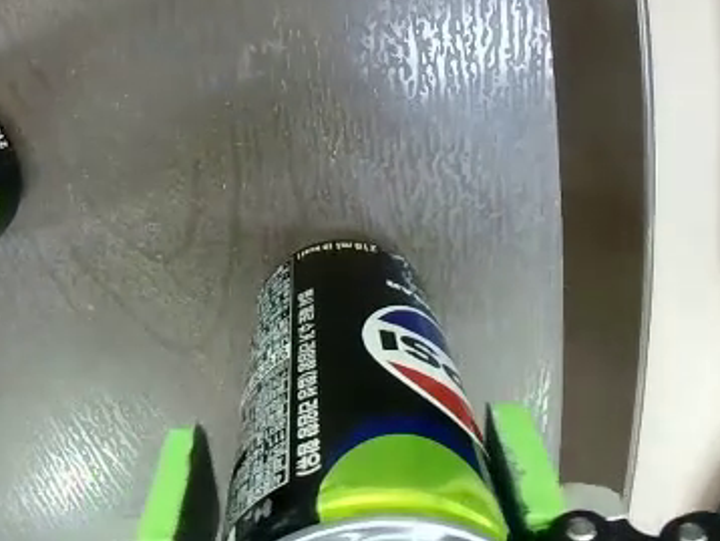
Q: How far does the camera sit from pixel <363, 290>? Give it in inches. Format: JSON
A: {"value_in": 6.6}
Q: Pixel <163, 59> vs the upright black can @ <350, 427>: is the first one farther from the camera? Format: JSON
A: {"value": true}
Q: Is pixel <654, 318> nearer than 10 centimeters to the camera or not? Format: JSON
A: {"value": false}
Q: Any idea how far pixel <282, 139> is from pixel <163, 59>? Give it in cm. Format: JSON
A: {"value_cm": 3.9}
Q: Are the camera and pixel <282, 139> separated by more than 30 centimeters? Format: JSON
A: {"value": false}
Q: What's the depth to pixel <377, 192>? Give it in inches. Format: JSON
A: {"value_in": 7.9}
